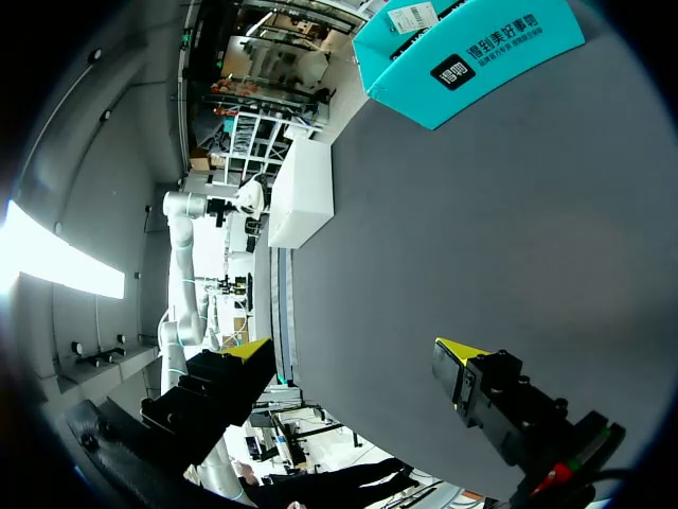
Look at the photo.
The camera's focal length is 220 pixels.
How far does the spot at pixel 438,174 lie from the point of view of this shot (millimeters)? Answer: Around 353 millimeters.
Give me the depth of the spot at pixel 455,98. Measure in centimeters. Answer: It's about 26.8 centimeters away.
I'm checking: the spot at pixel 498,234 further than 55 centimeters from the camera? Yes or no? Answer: No
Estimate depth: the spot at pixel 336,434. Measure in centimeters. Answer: About 220.8 centimeters from the camera.
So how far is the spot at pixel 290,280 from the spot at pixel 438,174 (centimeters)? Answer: 89.7 centimeters
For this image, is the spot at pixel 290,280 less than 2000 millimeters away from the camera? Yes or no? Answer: Yes
